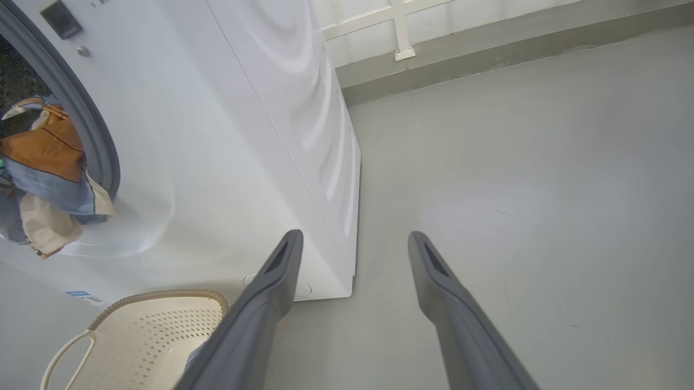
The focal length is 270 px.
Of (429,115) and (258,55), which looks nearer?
(258,55)

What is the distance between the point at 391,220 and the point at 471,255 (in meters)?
0.154

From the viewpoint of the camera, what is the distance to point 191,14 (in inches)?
6.62

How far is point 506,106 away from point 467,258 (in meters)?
0.432

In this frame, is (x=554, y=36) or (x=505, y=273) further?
(x=554, y=36)

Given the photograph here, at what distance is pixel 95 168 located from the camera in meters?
0.270

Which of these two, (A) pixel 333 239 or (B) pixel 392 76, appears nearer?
(A) pixel 333 239

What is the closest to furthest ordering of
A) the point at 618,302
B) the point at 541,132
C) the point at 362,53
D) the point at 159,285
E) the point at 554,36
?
the point at 618,302 → the point at 159,285 → the point at 541,132 → the point at 554,36 → the point at 362,53

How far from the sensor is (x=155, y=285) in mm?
427

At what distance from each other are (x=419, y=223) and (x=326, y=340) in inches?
9.82

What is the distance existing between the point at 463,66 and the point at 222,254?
806 mm

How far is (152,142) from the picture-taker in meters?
0.229

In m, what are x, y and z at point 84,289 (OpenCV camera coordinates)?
(-0.466, 0.161, 0.453)

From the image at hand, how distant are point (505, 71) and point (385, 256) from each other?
2.150 feet

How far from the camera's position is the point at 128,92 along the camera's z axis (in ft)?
0.650

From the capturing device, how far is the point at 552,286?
34.9cm

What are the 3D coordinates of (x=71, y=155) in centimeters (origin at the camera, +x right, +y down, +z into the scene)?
(-28.9, -4.6, 26.7)

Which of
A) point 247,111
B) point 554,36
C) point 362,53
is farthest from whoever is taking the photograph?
point 362,53

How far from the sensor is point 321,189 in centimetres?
35.4

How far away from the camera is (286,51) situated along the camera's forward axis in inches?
12.12

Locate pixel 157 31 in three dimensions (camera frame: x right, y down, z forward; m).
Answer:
(-0.115, -0.103, 0.155)

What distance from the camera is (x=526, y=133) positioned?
1.809ft
